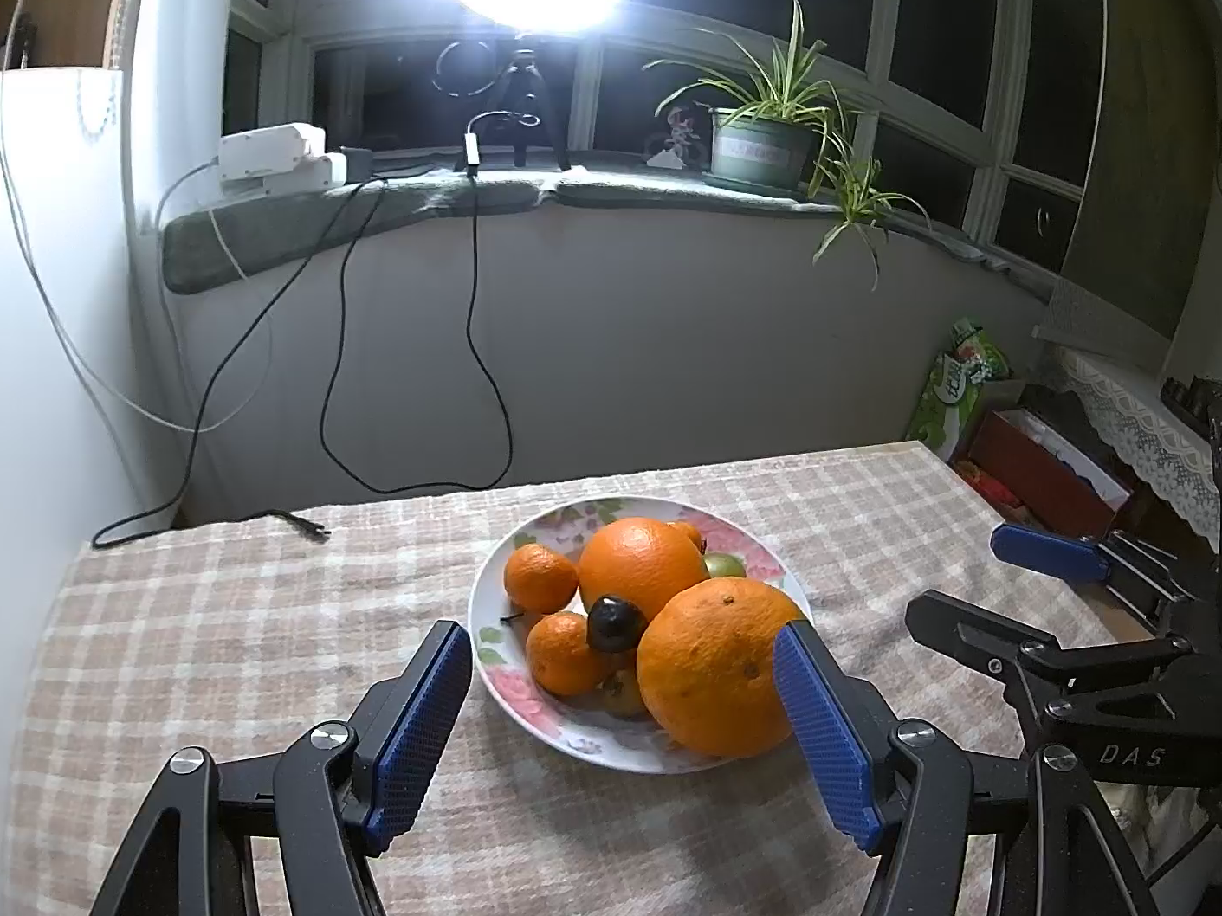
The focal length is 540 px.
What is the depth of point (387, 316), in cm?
50.6
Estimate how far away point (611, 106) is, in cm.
105.3
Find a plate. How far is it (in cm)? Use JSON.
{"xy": [572, 728], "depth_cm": 21.5}
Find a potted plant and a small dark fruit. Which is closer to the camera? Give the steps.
Potted plant: pixel (785, 114), depth ≈ 54.4 cm
Small dark fruit: pixel (616, 622), depth ≈ 21.7 cm
Depths: 21.7 < 54.4
Answer: small dark fruit
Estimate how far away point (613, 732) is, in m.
0.223
